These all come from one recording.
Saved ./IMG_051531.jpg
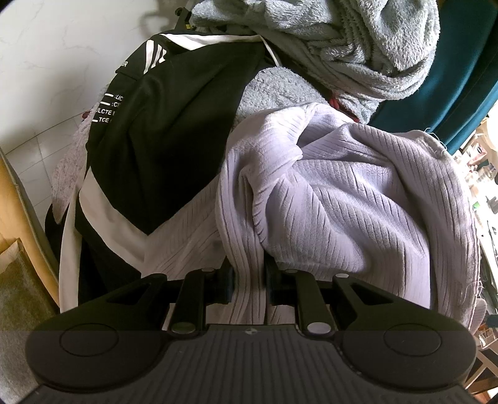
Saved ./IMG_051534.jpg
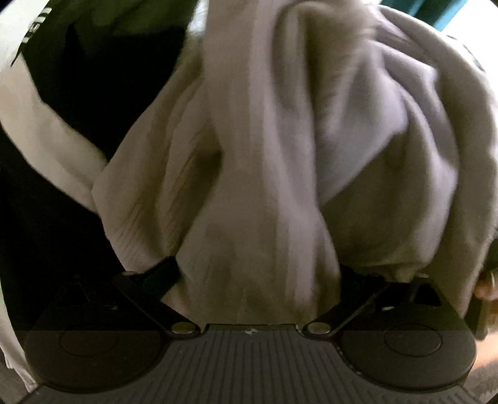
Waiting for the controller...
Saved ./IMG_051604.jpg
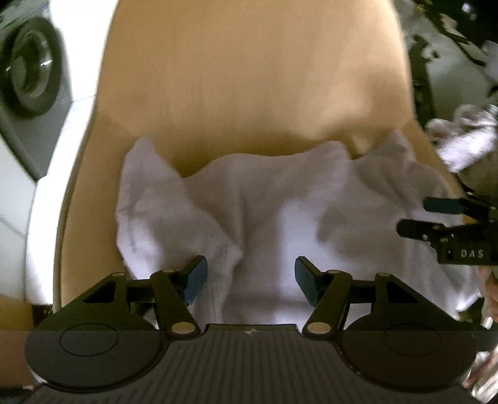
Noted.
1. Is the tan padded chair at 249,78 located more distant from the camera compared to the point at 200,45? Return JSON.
{"answer": true}
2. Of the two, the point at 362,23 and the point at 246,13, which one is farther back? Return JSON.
{"answer": "point at 362,23"}
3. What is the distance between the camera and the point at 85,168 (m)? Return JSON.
{"answer_m": 0.172}
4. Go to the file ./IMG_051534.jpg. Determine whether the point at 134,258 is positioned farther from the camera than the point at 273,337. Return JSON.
{"answer": true}
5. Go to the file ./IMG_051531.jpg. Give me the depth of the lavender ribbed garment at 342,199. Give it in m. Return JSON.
{"answer_m": 0.127}
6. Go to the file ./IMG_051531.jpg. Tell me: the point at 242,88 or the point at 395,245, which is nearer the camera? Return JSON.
{"answer": "point at 395,245"}
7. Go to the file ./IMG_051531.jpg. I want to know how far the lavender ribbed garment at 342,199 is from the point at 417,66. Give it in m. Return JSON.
{"answer_m": 0.208}
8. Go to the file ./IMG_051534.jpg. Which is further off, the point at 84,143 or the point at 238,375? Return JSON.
{"answer": "point at 84,143"}
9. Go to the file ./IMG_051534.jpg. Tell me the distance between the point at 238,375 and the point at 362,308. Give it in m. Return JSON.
{"answer_m": 0.051}
